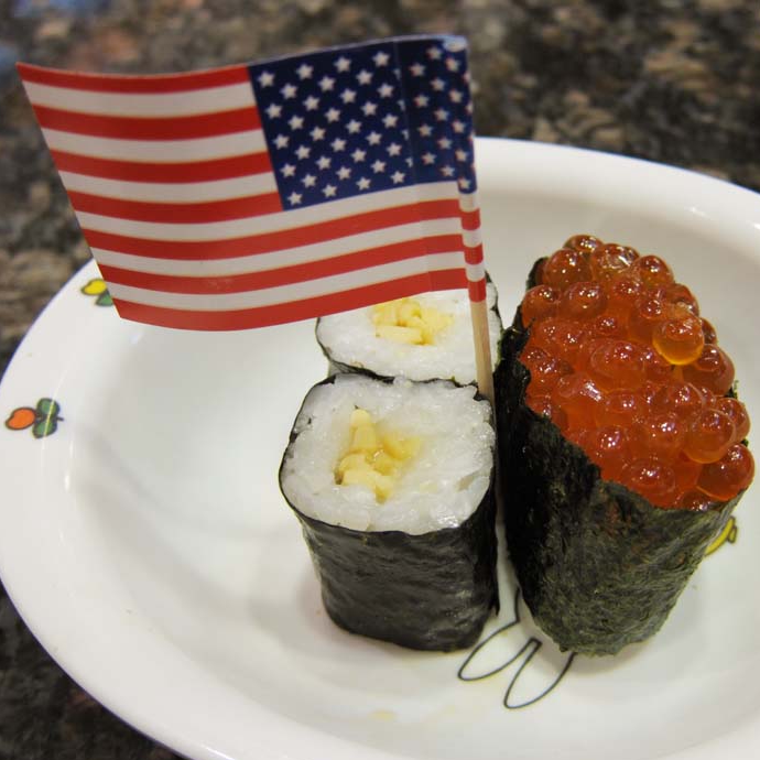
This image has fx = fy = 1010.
Is the american flag toothpick at x=272, y=182 nearer than 2.5 inches to the camera or not? Reply YES or NO.
Answer:
NO.
Next, the distance between the nori seaweed wrap at x=587, y=524 and the american flag toothpick at x=272, y=182.
Answer:
2 inches.
Would the maki sushi roll at x=614, y=442 be more than 10 inches from the camera in this shot? Reply YES or NO.
Answer:
NO.
